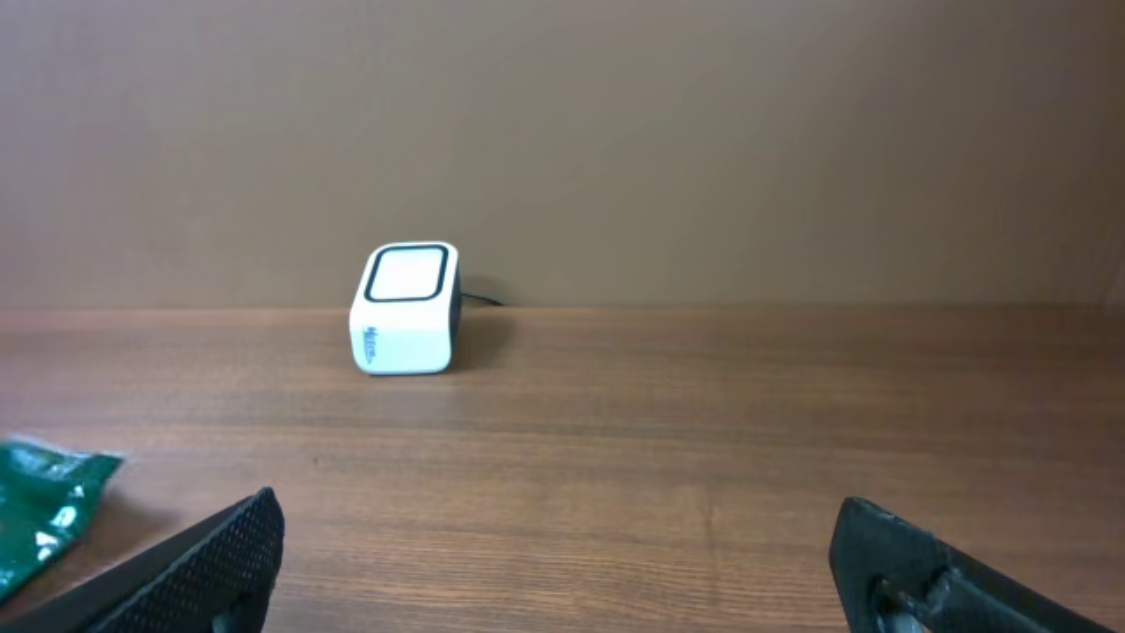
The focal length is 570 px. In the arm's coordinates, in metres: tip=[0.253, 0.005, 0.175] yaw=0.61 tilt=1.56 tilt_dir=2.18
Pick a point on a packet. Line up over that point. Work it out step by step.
Packet: at (43, 510)
Going straight down, the gripper lands: below the picture
Error right in the picture ≈ -0.320 m
Error up in the picture ≈ 0.187 m
Picture right, in the arm's axes = (cos(yaw), sin(yaw)) = (cos(0.61), sin(0.61)) = (0.820, 0.573)
Picture up, in the arm's axes = (-sin(yaw), cos(yaw)) = (-0.573, 0.820)
Move = error right × picture right + error up × picture up = -0.320 × (0.820, 0.573) + 0.187 × (-0.573, 0.820) = (-0.370, -0.030) m
New position = tip + move = (0.253, 0.005) + (-0.370, -0.030) = (-0.117, -0.025) m
Distance to move = √((-0.370)² + (-0.030)²) = 0.371 m
Lined up already (within 0.02 m)? 0.371 ≥ 0.02, so no
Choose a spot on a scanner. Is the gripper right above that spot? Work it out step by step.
Scanner: at (405, 308)
Going straight down, the gripper lands: below the picture
Error right in the picture ≈ -0.143 m
Error up in the picture ≈ 0.389 m
Picture right, in the arm's axes = (cos(yaw), sin(yaw)) = (cos(0.61), sin(0.61)) = (0.820, 0.573)
Picture up, in the arm's axes = (-sin(yaw), cos(yaw)) = (-0.573, 0.820)
Move = error right × picture right + error up × picture up = -0.143 × (0.820, 0.573) + 0.389 × (-0.573, 0.820) = (-0.340, 0.237) m
New position = tip + move = (0.253, 0.005) + (-0.340, 0.237) = (-0.087, 0.242) m
Distance to move = √((-0.340)² + 0.237²) = 0.414 m
Lined up (within 0.02 m)? 0.414 ≥ 0.02, so no
